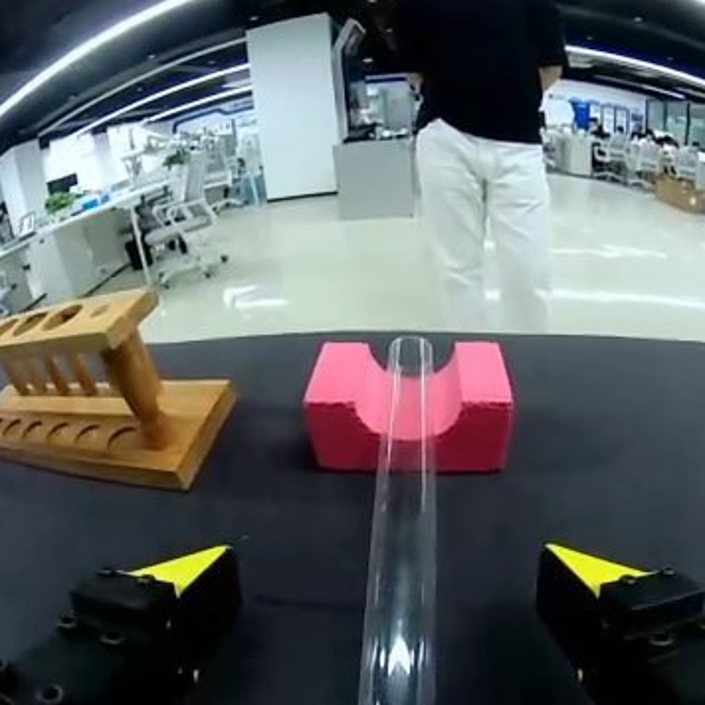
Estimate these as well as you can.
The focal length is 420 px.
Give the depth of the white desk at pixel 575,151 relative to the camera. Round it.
About 482 centimetres.

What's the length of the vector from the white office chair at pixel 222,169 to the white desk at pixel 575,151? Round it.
About 475 centimetres.

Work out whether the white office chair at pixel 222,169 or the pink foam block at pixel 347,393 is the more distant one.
The white office chair.

